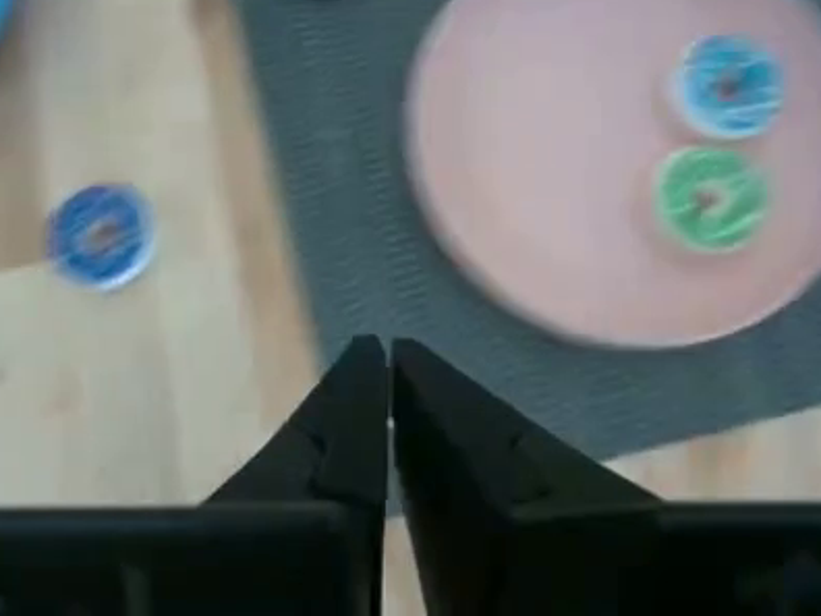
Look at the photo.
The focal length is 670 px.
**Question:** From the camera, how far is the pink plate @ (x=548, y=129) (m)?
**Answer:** 0.32 m.

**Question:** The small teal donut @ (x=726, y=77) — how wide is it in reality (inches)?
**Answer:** 2 in.

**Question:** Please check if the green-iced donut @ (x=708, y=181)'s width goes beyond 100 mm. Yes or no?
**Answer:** No.

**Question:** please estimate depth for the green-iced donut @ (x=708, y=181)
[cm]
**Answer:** 29 cm.

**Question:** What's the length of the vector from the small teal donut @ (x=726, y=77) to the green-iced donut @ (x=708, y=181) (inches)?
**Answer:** 2 in.

